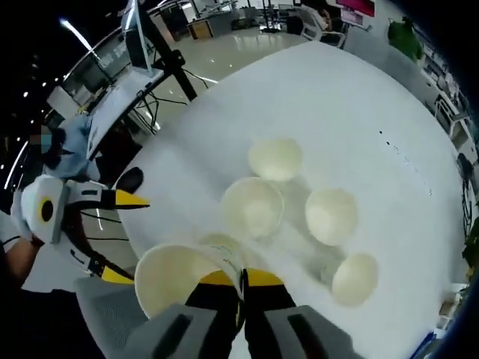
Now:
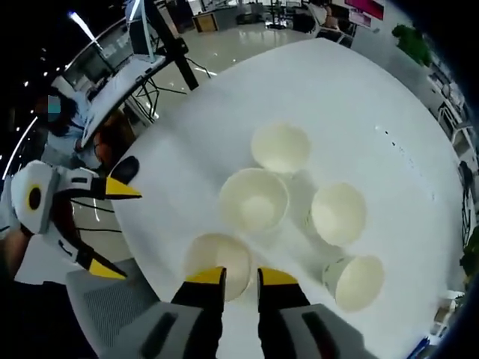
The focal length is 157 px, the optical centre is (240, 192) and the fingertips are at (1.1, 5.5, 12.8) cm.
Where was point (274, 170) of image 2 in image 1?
[269, 179]
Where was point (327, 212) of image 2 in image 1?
[320, 214]
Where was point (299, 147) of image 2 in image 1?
[292, 156]
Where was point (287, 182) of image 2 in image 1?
[282, 189]
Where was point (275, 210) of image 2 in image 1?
[271, 215]
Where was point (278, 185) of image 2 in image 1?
[274, 193]
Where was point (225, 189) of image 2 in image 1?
[225, 197]
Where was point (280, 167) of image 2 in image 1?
[275, 175]
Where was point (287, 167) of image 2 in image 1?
[282, 175]
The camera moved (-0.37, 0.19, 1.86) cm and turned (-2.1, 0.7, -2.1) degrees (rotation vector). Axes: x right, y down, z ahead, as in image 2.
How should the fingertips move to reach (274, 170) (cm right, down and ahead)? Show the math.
In image 1: (269, 179)
Lens distortion: small
With the camera's turn undone = (269, 179) rotated by (2.1, -0.7, 2.1) degrees = (268, 174)
Shift in x = 268 - 274 = -6 px, too small to triangulate
Estimated depth ~ 17.0 cm
Right of the camera = (x - centre x) * depth / focal length = (274 - 240) * 17.0 / 157 = 3.7 cm
Down from the camera = (y - centre y) * depth / focal length = (170 - 192) * 17.0 / 157 = -2.4 cm
From the fingertips = (right, down, depth) - fingertips = (3.7, -2.4, 17.0) - (1.1, 5.5, 12.8) = (2.6, -7.9, 4.2) cm
Would closing now pinch that exact spot? no
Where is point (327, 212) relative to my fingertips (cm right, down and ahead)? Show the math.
In image 1: (320, 214)
Lens distortion: too large to triangulate
Estimated depth ~ 15.0 cm
Right of the camera ~ 9.4 cm
Down from the camera ~ 2.1 cm
From the fingertips = (right, down, depth) - fingertips = (9.4, 2.1, 15.0) - (1.1, 5.5, 12.8) = (8.3, -3.4, 2.2) cm
Would closing now pinch that exact spot? no
